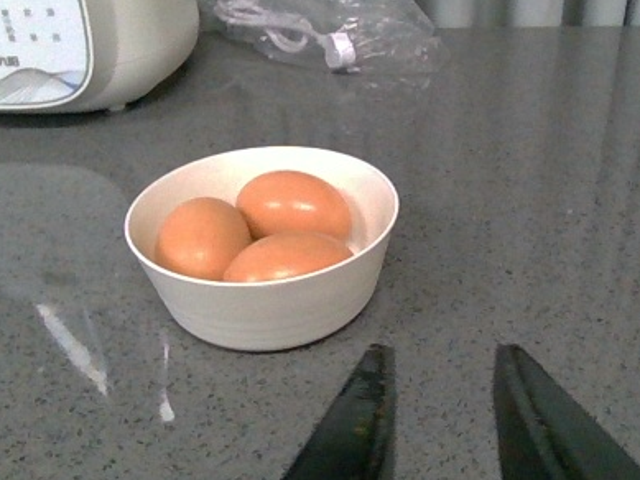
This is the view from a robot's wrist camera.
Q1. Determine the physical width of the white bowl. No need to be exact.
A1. 4 in

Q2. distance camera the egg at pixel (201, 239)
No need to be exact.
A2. 11 in

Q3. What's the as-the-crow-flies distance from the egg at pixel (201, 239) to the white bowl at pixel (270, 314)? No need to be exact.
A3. 2 in

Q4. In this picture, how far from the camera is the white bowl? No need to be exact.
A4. 10 in

